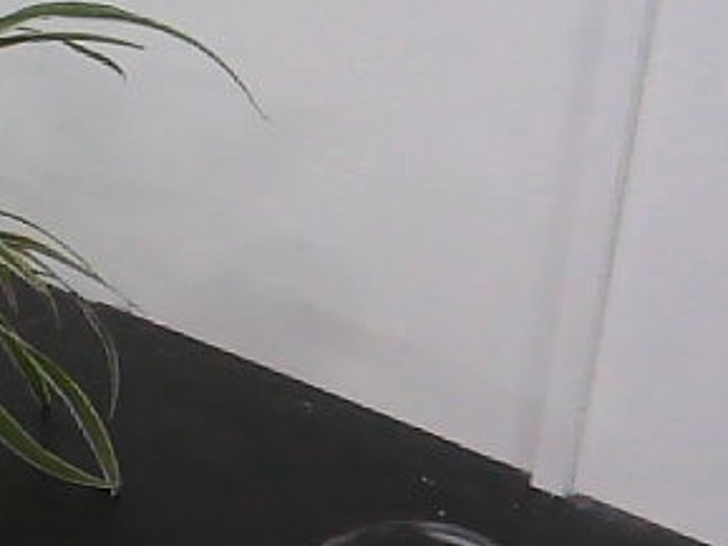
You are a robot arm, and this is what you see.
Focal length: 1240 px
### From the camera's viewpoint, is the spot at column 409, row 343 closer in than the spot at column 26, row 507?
No

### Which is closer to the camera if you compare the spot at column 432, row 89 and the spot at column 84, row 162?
The spot at column 432, row 89

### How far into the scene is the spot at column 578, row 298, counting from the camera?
78.6 centimetres

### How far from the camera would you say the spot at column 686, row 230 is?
73.6 centimetres

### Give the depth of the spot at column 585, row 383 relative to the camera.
79.7 centimetres

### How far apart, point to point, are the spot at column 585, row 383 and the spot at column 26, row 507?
35.8 centimetres

